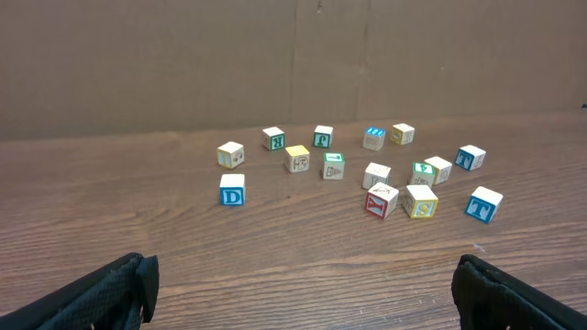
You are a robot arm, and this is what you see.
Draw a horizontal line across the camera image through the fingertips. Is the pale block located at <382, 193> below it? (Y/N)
N
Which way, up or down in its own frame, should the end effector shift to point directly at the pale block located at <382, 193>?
Down
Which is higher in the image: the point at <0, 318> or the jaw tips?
The jaw tips
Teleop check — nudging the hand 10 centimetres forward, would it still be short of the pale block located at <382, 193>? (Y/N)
Y
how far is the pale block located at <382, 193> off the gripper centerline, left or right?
Right by 10.9 centimetres
